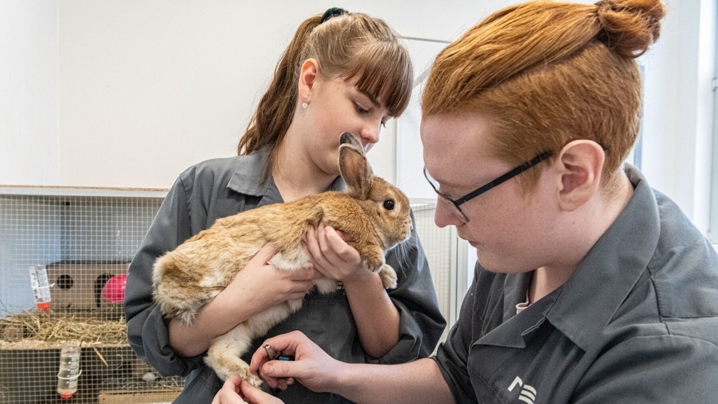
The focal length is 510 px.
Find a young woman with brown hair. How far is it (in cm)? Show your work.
Location: (288, 170)
Edges: (208, 400), (363, 14)
Size in pixels = sqrt((363 - 208)^2 + (400 - 14)^2) = 416 px
True size ≈ 58.2 cm
Distance from the camera = focal length * true size / size in pixels = 510 * 58.2 / 416 = 71.4 cm
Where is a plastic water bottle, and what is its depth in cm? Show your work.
Location: (68, 371)
Edges: (65, 397), (71, 346)
Size in pixels = sqrt((71 - 65)^2 + (397 - 346)^2) = 51 px
True size ≈ 12.1 cm
Distance from the camera = focal length * true size / size in pixels = 510 * 12.1 / 51 = 121.0 cm
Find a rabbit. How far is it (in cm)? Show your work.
Location: (286, 231)
Edges: (163, 313), (395, 188)
Size in pixels = sqrt((395 - 163)^2 + (313 - 188)^2) = 264 px
True size ≈ 34.9 cm
Distance from the camera = focal length * true size / size in pixels = 510 * 34.9 / 264 = 67.4 cm
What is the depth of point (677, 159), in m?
1.393
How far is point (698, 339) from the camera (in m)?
0.404
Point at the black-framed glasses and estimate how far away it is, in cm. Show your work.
Location: (482, 187)
Edges: (444, 199), (551, 153)
Size in pixels = sqrt((551 - 444)^2 + (199 - 153)^2) = 116 px
True size ≈ 11.3 cm
Distance from the camera = focal length * true size / size in pixels = 510 * 11.3 / 116 = 49.7 cm
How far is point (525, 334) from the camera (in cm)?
51.6
